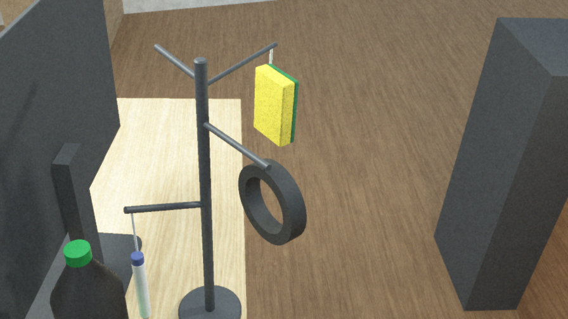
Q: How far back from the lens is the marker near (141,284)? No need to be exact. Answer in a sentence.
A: The distance between the lens and the marker near (141,284) is 80 cm.
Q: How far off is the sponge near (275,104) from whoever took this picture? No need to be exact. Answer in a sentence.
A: The distance from the camera to the sponge near (275,104) is 75 cm.
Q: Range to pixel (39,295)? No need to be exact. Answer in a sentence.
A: The distance from the camera to pixel (39,295) comes out to 98 cm.
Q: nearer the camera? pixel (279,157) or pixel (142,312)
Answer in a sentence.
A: In the depth comparison of pixel (279,157) and pixel (142,312), the closer one is pixel (142,312).
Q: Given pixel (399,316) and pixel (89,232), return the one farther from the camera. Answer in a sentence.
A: Out of pixel (399,316) and pixel (89,232), the one further from the camera is pixel (399,316).
